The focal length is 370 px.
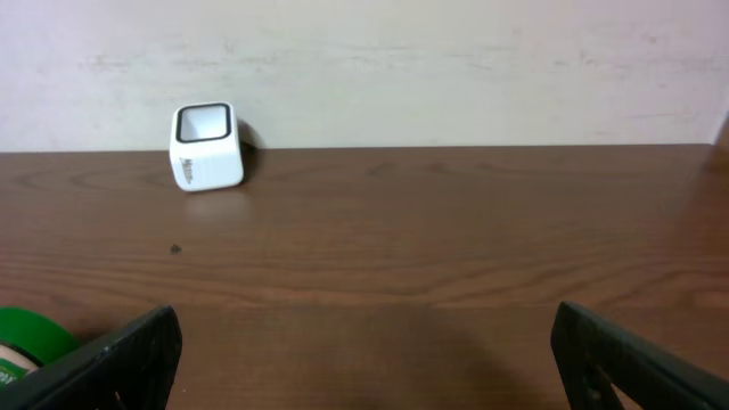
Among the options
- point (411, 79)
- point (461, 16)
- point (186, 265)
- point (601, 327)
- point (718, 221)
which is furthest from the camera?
point (411, 79)

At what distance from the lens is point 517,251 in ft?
1.230

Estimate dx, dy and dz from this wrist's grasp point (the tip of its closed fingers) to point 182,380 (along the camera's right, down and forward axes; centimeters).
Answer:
(-12.8, 9.3, 16.9)

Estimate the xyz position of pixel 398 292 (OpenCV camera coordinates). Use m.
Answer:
(0.033, 0.080, 0.333)

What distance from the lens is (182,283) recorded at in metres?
0.350

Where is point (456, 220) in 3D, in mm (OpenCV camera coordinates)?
(109, 19, 426)

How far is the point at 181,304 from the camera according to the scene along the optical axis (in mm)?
327

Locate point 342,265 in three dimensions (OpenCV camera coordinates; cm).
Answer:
(-1.9, 6.1, 36.4)

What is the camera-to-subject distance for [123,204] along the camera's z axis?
18.91 inches

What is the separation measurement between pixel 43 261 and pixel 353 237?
326mm

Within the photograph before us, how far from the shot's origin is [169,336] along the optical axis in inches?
3.42

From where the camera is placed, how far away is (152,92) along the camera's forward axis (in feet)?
1.906

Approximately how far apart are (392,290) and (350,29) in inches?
15.12

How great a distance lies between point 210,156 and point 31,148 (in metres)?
0.413

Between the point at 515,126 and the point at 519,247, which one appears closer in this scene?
the point at 519,247

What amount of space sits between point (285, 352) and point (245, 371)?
3.1cm

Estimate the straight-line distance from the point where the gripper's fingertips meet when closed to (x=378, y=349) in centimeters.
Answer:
20.2

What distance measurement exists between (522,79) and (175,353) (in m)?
0.593

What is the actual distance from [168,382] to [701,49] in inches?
29.37

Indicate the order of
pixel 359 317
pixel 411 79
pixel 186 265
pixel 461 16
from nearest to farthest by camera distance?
pixel 359 317 → pixel 186 265 → pixel 461 16 → pixel 411 79

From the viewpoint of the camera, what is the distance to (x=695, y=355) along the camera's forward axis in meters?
0.267

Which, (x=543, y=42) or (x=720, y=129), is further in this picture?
(x=720, y=129)

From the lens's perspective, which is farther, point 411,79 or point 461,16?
point 411,79

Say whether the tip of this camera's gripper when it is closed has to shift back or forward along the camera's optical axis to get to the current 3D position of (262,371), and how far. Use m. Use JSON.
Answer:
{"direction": "forward", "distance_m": 0.174}

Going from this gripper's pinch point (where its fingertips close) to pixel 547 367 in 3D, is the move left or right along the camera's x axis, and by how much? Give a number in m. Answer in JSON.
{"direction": "right", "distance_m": 0.134}

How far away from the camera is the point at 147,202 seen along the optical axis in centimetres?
48.4

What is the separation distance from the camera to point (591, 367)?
0.080 metres
